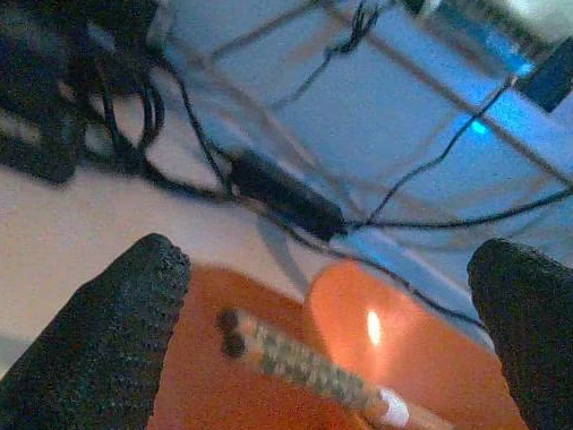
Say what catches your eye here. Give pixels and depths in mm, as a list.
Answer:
- chopsticks (308, 372): 128 mm

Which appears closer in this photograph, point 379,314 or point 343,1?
point 379,314

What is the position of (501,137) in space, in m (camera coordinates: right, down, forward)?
(0.215, -0.078, 0.456)

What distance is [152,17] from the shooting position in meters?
0.428

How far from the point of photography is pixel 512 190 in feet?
1.523

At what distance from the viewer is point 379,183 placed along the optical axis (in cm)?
49.3

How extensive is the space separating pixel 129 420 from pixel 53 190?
238mm

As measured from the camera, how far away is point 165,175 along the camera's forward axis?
36.2 cm

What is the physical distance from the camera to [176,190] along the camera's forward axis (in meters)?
0.367

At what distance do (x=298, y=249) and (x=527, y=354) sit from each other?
0.356m

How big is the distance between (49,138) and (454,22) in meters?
0.343

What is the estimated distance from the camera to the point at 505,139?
456 mm

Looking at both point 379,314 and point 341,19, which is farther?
point 341,19

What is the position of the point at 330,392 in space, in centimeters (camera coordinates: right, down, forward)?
(1.3, 5.4, 13.7)

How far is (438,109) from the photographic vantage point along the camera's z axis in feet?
1.509

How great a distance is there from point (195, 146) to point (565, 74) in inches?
16.07

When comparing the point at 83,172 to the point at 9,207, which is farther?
the point at 83,172

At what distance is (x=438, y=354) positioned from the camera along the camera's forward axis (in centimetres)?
28.4
